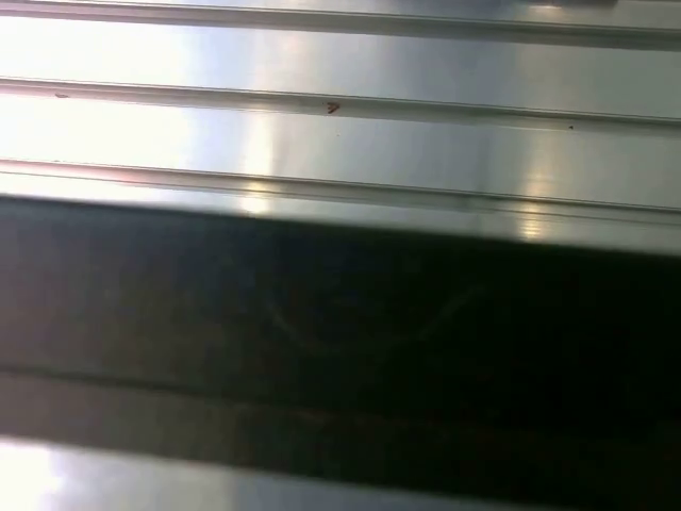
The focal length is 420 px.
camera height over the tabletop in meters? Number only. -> 0.198
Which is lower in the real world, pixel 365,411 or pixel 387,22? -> pixel 387,22
